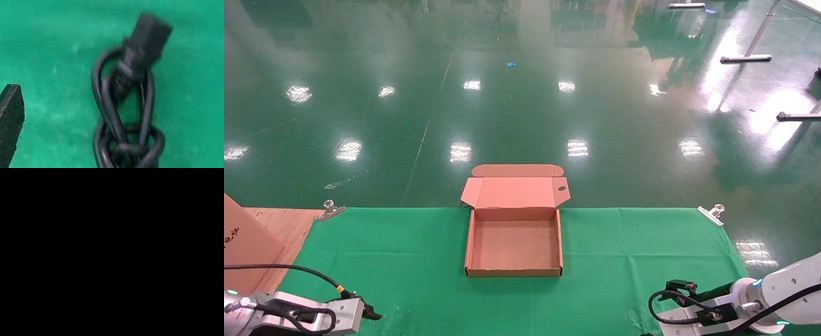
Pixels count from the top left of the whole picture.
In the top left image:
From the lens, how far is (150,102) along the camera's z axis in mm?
234

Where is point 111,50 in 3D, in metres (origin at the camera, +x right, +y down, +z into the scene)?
(0.000, -0.023, 0.238)

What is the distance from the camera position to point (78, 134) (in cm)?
24.4

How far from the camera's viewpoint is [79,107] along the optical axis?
243 millimetres

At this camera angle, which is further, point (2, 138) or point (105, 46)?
point (105, 46)

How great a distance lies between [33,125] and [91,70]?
55mm

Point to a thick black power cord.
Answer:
(128, 146)

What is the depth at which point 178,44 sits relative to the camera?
24.2 cm

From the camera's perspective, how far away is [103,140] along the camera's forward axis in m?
0.234

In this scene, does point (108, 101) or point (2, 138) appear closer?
point (2, 138)

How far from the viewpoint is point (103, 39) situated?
9.50 inches

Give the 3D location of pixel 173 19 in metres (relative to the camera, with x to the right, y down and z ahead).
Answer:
(0.043, -0.045, 0.241)

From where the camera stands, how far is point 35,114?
9.55 inches

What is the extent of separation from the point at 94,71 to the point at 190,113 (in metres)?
0.073

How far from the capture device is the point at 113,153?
0.229m

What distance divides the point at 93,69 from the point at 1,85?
0.065m

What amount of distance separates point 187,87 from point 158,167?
59 millimetres
